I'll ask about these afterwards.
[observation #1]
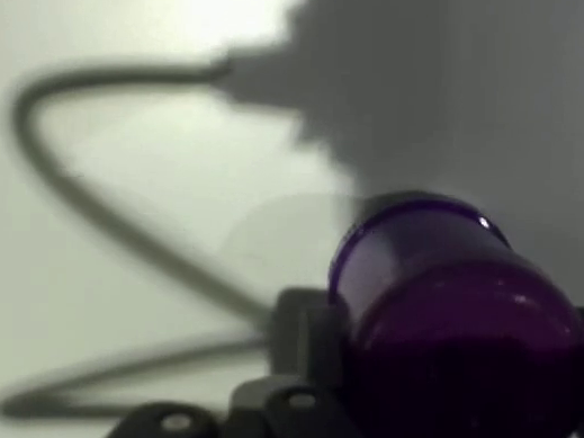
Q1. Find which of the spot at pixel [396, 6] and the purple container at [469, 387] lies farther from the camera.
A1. spot at pixel [396, 6]

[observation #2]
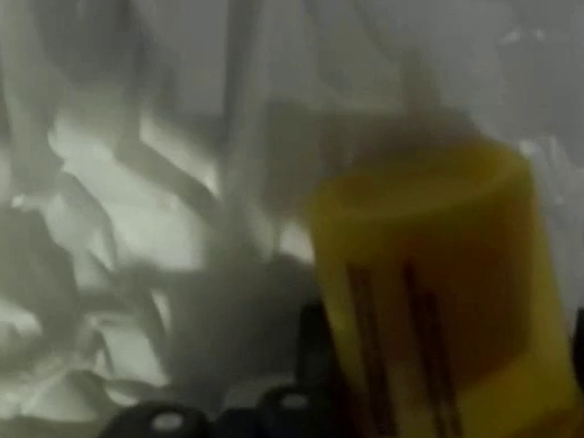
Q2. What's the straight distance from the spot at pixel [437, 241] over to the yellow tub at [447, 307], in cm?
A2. 1.0

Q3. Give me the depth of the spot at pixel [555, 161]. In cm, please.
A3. 15.3

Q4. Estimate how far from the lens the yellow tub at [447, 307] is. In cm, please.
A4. 12.3

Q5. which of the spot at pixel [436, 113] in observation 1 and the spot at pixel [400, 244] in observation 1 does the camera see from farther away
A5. spot at pixel [436, 113] in observation 1

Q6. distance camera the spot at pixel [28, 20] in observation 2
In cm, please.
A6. 13.5

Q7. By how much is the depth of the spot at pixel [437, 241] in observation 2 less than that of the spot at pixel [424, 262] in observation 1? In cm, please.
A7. 2.8

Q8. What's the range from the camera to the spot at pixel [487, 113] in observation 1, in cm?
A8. 19.5

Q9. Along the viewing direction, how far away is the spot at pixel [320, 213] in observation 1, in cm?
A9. 20.3

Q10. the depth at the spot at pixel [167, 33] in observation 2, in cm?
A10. 14.0

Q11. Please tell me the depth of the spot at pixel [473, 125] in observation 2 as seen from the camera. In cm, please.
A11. 14.7

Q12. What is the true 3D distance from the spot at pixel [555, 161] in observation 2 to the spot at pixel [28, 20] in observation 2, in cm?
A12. 9.5

